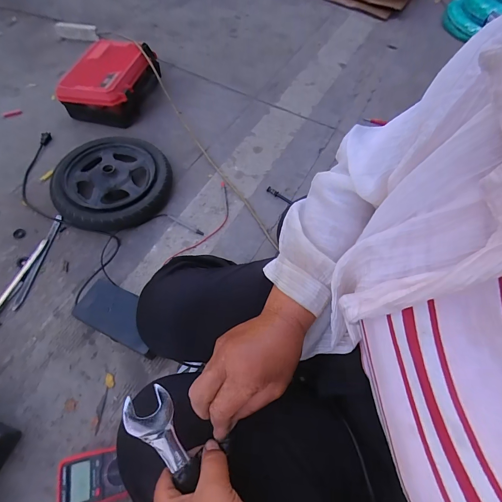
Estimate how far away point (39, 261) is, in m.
0.816
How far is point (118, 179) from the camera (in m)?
0.892
